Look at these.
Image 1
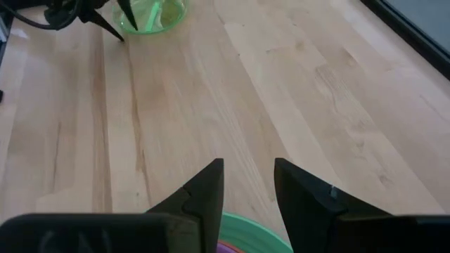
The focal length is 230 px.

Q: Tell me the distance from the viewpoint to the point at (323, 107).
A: 34 cm
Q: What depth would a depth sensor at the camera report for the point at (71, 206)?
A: 28 cm
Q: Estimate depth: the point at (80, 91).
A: 37 cm
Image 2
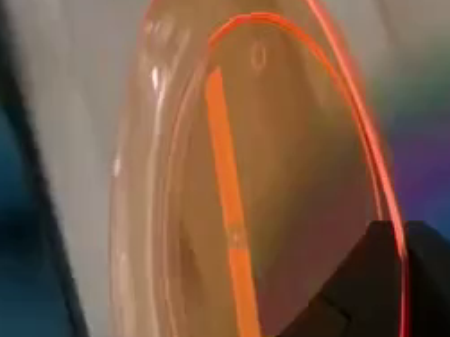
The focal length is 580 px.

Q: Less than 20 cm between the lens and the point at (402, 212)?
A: no
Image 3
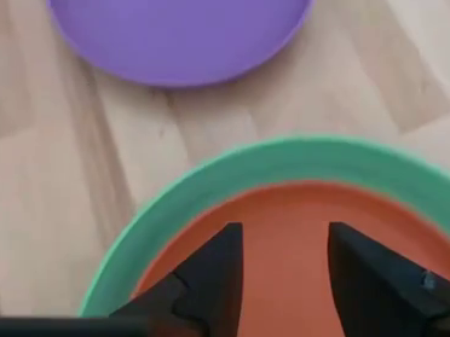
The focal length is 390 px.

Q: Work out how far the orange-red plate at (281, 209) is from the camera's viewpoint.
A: 24 cm
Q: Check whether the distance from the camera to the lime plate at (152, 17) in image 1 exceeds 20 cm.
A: yes
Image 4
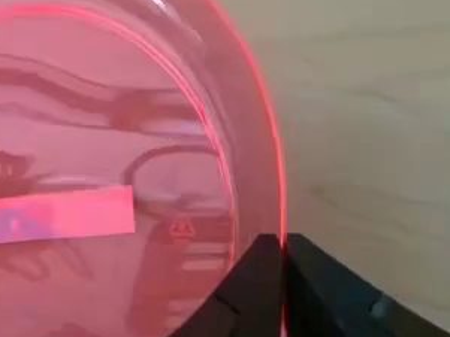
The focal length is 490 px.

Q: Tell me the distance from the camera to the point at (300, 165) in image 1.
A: 30 cm
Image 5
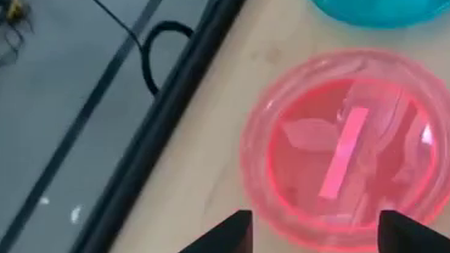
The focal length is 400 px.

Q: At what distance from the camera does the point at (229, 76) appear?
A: 35 cm
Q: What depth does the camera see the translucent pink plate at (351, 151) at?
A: 27 cm
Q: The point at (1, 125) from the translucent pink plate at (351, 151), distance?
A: 196 cm
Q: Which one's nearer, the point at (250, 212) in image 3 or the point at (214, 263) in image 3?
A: the point at (214, 263) in image 3
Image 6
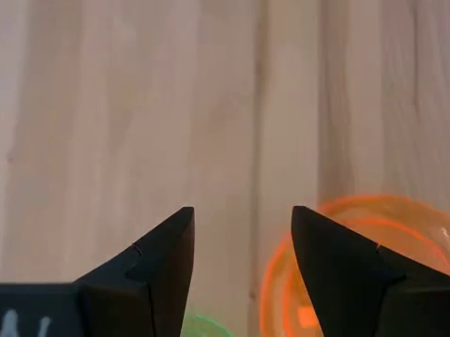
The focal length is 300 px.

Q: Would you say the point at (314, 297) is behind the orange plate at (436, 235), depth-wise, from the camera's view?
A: no
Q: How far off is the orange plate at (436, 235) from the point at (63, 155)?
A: 28 cm
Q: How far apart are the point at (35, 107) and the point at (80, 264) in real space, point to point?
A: 13 cm
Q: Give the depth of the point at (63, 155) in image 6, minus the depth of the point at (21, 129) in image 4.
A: 9 cm
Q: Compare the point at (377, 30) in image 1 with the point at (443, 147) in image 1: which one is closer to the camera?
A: the point at (443, 147) in image 1
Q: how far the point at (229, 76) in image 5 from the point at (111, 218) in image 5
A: 15 cm
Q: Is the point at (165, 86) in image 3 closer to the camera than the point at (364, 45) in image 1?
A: yes
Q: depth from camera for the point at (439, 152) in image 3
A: 27 cm
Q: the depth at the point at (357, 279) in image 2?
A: 8 cm
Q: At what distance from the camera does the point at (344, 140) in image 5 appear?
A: 27 cm
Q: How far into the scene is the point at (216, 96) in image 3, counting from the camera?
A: 28 cm
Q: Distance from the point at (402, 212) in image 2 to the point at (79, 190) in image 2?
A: 21 cm
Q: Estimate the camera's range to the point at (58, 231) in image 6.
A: 22 cm
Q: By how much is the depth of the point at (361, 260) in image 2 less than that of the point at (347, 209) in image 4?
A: 4 cm
